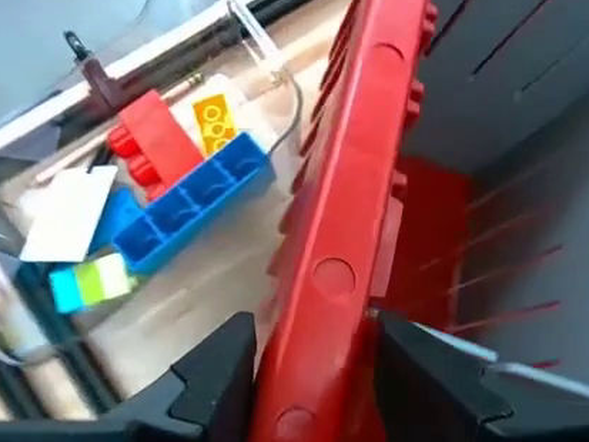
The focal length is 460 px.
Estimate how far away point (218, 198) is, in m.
0.334
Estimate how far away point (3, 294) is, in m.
0.394
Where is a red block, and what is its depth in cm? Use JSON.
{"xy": [149, 140], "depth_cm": 38.2}
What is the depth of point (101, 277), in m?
0.367
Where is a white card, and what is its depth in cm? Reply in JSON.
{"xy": [73, 200], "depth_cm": 38.8}
